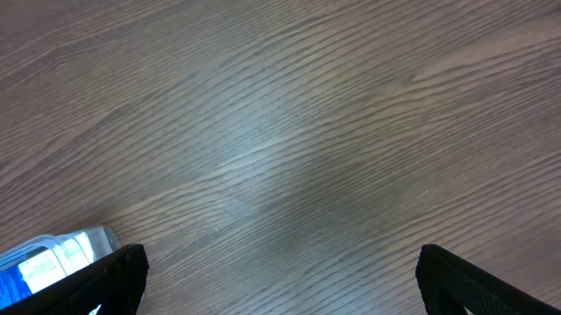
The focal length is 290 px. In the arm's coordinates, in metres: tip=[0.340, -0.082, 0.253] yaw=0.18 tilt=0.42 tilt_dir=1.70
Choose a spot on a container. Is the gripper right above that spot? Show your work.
Container: pixel (60, 254)
Going straight down, the gripper lands at: (273, 181)
Gap right in the picture ≈ -0.236 m
Gap up in the picture ≈ -0.078 m
Picture right, in the arm's axes = (cos(yaw), sin(yaw)) = (cos(0.18), sin(0.18)) = (0.984, 0.179)
Picture up, in the arm's axes = (-sin(yaw), cos(yaw)) = (-0.179, 0.984)
Move = gap right × picture right + gap up × picture up = -0.236 × (0.984, 0.179) + (-0.078) × (-0.179, 0.984) = (-0.218, -0.119) m
Target = tip + move = (0.340, -0.082) + (-0.218, -0.119) = (0.122, -0.201) m
Distance to move = √((-0.218)² + (-0.119)²) = 0.248 m
Lined up (within 0.02 m)? 0.248 ≥ 0.02, so no
